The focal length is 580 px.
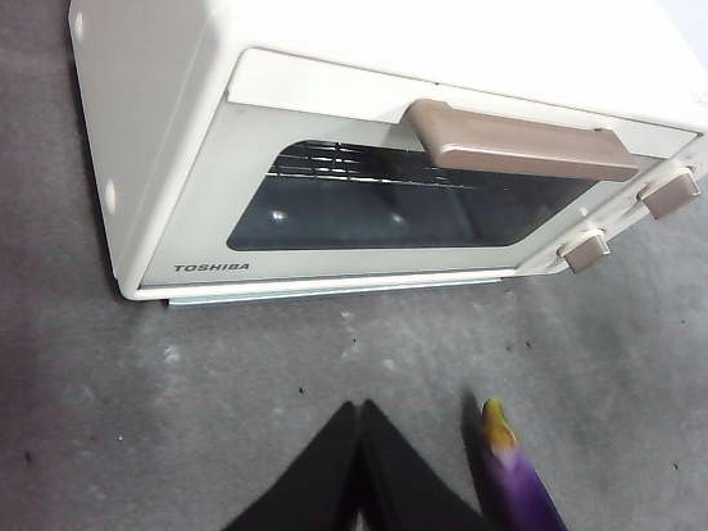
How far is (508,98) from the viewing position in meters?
0.248

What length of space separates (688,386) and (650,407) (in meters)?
0.075

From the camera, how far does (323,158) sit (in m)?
0.427

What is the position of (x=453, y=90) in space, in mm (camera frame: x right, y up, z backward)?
(39, 70, -233)

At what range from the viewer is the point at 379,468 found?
89mm

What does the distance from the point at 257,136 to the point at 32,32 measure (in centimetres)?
27.8

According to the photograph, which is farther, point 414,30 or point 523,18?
point 523,18

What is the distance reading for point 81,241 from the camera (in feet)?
1.117

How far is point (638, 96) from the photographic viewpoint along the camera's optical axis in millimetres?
300

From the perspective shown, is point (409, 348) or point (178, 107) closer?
point (178, 107)

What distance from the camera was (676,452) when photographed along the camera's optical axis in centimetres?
50.0

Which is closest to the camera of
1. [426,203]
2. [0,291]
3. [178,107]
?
[178,107]

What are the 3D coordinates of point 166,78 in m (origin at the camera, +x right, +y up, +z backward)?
(-0.072, 0.071, -0.226)

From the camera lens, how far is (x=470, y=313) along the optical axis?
0.467m

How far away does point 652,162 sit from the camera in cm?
36.1

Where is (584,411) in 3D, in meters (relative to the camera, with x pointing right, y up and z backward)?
(0.187, -0.118, -0.471)

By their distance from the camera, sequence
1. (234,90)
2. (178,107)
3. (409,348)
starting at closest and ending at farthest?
(234,90) → (178,107) → (409,348)

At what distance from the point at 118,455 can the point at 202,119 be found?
0.586ft

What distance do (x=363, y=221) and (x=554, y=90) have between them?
0.640ft

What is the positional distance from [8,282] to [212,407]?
0.409ft

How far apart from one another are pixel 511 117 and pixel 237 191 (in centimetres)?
12.4

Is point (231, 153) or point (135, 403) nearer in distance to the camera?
point (231, 153)

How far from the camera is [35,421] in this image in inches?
11.02
